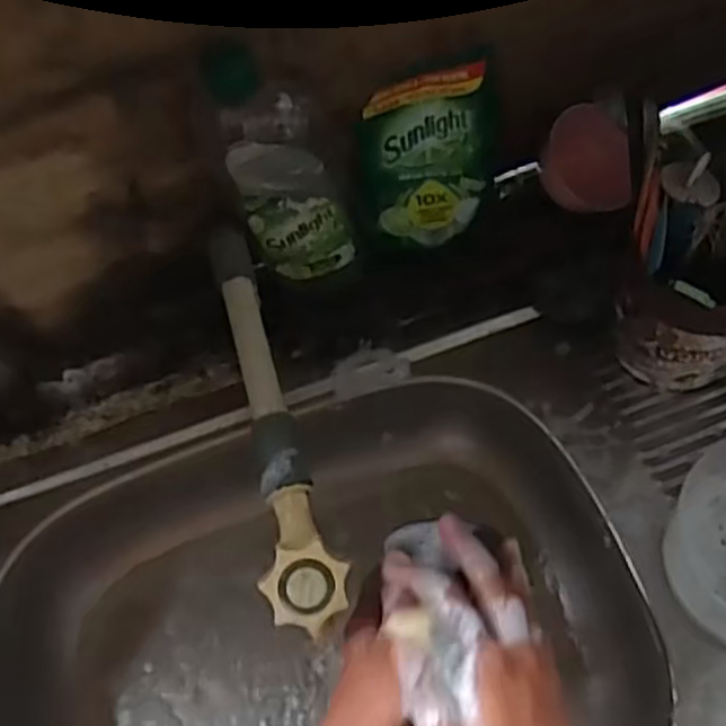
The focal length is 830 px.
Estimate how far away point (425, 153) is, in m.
0.668
